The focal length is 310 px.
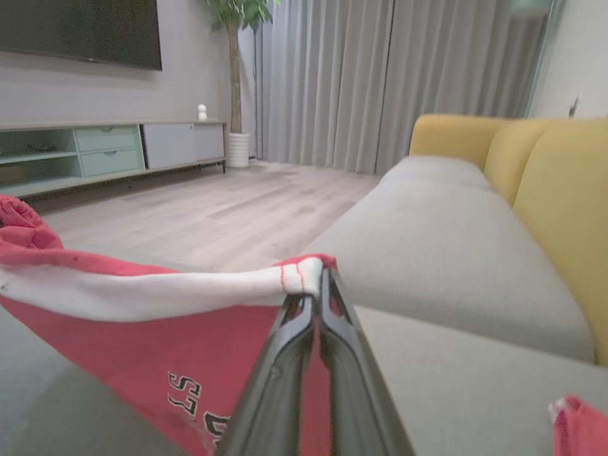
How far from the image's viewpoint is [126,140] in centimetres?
217.7

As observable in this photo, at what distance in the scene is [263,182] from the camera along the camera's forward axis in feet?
9.56

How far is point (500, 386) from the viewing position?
292 millimetres

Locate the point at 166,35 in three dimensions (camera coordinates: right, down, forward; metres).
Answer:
(-1.139, -1.595, 2.709)

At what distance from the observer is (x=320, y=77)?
11.916 ft

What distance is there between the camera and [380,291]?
1.819 ft

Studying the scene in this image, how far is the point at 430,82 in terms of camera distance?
3.21 meters

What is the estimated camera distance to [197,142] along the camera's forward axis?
2784 millimetres

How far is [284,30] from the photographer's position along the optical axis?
11.963 feet

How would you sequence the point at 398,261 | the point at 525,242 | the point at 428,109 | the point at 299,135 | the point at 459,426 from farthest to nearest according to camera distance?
the point at 299,135, the point at 428,109, the point at 525,242, the point at 398,261, the point at 459,426

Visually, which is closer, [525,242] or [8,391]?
[8,391]

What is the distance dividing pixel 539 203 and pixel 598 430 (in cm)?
99.9

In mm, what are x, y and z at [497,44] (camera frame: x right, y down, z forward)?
(1793, -1701, 2909)

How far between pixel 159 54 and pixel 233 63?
88.0 cm

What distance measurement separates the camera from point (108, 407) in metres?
0.25

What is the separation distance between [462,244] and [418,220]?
0.16 meters

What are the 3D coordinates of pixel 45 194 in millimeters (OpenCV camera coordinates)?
(-1709, -220, 2099)

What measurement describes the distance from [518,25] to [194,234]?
3.33m

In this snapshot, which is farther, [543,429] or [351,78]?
[351,78]

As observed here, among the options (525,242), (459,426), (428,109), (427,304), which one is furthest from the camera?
(428,109)

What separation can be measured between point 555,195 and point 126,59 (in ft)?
9.02

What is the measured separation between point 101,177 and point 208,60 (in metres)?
1.75

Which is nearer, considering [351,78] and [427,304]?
[427,304]
